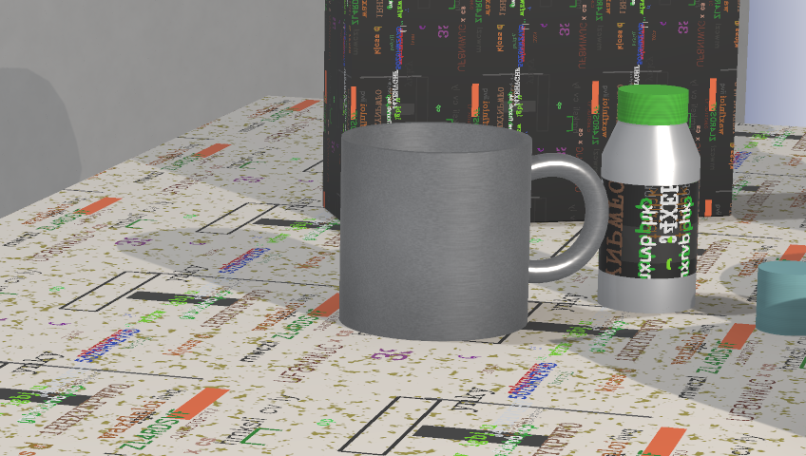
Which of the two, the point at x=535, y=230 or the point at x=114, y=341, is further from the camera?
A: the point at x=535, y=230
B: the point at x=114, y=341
A
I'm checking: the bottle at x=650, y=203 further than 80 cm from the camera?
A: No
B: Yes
B
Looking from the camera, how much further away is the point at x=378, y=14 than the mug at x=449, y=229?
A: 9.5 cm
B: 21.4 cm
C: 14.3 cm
B
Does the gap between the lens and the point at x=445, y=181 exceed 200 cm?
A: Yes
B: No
B
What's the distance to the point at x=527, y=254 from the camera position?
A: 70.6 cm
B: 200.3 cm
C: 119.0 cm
C
